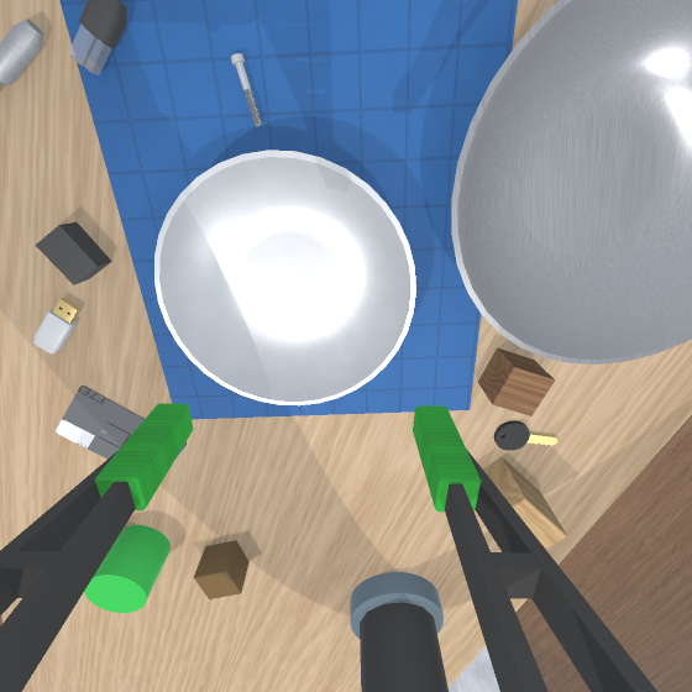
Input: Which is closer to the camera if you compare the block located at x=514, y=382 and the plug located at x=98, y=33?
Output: The plug
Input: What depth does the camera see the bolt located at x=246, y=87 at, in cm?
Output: 19 cm
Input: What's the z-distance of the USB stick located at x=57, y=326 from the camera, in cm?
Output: 24 cm
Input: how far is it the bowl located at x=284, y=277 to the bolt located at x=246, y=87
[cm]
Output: 10 cm
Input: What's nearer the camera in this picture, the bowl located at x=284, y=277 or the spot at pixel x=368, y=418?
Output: The bowl located at x=284, y=277
